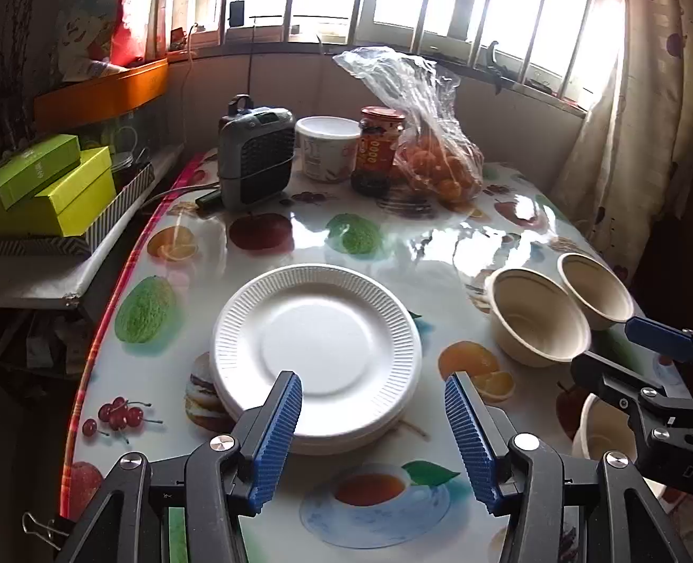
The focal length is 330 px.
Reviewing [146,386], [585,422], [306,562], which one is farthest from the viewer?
[146,386]

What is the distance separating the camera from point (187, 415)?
22.8cm

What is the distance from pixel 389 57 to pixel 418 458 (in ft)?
1.829

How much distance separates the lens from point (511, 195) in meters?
0.580

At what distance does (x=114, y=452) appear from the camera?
18.9 centimetres

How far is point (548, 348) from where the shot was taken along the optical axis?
0.305m

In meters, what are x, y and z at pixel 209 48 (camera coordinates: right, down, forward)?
(-0.305, -0.502, 0.524)

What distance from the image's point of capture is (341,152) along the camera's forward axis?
48.6 cm

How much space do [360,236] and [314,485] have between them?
30.2cm

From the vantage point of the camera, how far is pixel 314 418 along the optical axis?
222 mm

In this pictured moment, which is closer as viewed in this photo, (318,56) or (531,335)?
(531,335)

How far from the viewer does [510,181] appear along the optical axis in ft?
2.043

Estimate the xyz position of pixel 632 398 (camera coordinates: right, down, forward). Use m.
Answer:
(0.125, 0.051, 0.095)

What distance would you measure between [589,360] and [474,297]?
0.235 m

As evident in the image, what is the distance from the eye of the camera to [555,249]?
0.458 meters

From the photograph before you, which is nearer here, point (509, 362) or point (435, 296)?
point (509, 362)

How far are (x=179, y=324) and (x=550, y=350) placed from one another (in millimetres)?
389
